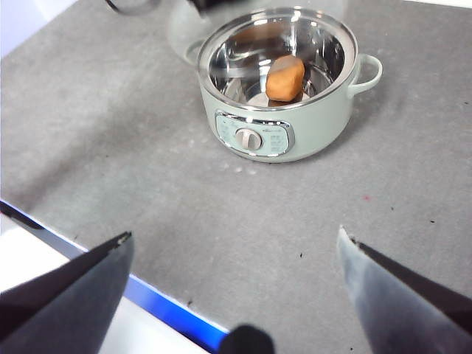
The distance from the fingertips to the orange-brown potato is 42.5 cm.
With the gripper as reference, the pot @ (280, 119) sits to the right.
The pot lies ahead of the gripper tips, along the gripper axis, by 32.0 cm.
